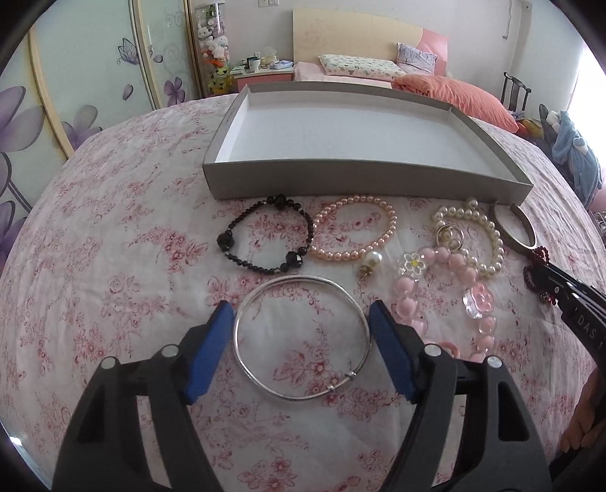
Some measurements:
Query: Need to know the nearer one: the spot at (489,251) or the spot at (330,68). Return JSON.
Result: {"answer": "spot at (489,251)"}
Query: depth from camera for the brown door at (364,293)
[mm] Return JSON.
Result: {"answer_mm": null}
Query: Estimate the camera's range to the open grey box at (341,178). [mm] Return JSON.
Result: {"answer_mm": 156}
Query: The spot at (463,402) is how far from the spot at (381,385), in mm? Return JSON.
Result: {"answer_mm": 57}
